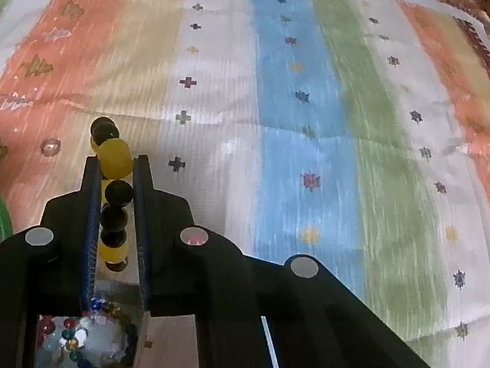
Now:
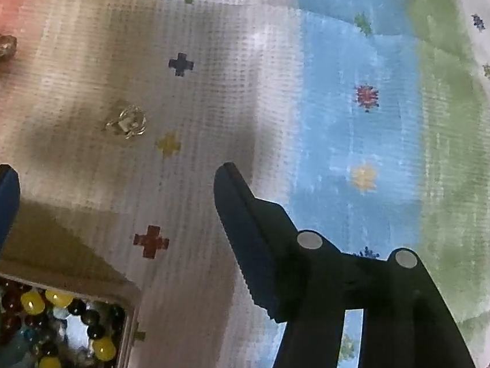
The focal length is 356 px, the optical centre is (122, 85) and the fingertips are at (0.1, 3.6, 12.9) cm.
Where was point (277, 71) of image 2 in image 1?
[243, 168]
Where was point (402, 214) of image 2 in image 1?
[344, 259]
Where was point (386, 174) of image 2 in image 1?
[328, 232]
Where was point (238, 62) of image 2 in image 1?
[216, 163]
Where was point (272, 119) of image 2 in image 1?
[239, 200]
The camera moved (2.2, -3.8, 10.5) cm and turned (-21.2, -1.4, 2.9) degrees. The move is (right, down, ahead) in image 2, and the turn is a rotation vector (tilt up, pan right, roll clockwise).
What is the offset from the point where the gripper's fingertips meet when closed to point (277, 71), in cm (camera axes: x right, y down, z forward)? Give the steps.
In image 1: (243, 168)
Lens distortion: too large to triangulate
Depth by eye ≈ 21.8 cm
Right of the camera ≈ 10.2 cm
Down from the camera ≈ -0.9 cm
From the fingertips = (right, down, depth) - fingertips = (10.2, -0.9, 21.8) - (0.1, 3.6, 12.9) = (10.1, -4.5, 8.9) cm
If I closed now, would that point be between the fingertips? no
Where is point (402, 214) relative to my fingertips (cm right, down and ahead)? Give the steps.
In image 1: (344, 259)
Lens distortion: too large to triangulate
Depth by eye ≈ 17.0 cm
Right of the camera ≈ 18.6 cm
Down from the camera ≈ 8.6 cm
From the fingertips = (right, down, depth) - fingertips = (18.6, 8.6, 17.0) - (0.1, 3.6, 12.9) = (18.5, 5.0, 4.1) cm
If I closed now, would that point be between the fingertips? no
